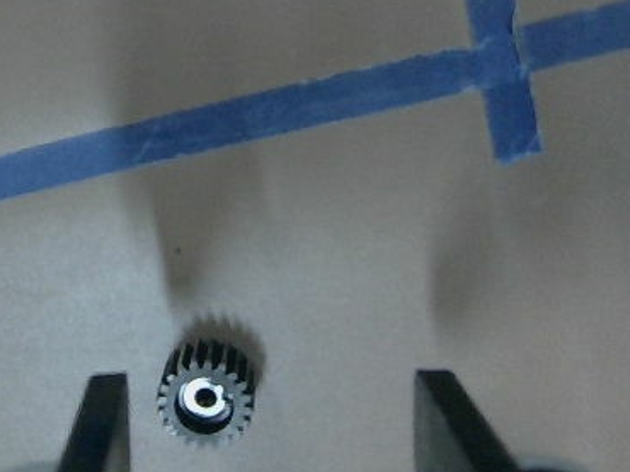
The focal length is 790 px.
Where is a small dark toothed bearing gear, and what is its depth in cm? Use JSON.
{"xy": [210, 382], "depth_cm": 17.8}
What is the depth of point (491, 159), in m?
0.170
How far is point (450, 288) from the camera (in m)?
0.176
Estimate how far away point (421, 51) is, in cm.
16.7
